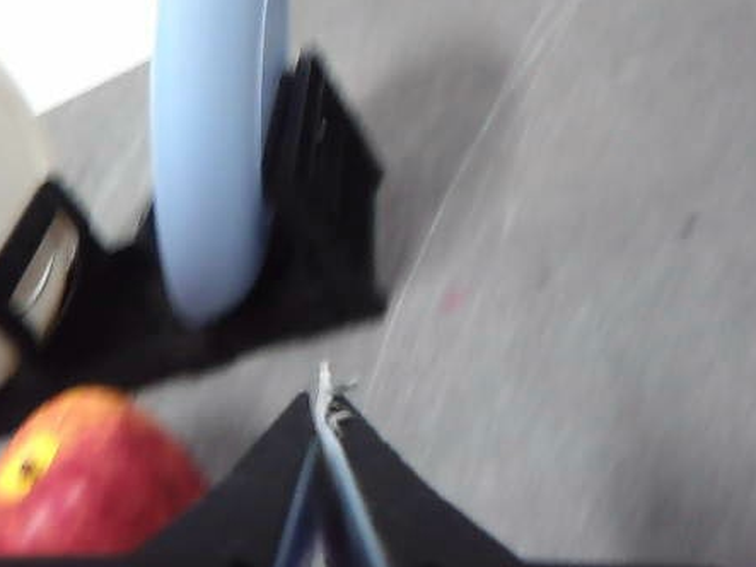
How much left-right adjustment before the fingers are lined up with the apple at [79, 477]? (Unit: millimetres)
Left: 75 millimetres
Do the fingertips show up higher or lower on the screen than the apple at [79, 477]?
Higher
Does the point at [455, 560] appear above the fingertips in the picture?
No
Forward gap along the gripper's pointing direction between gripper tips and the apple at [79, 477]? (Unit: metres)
Approximately 0.085 metres
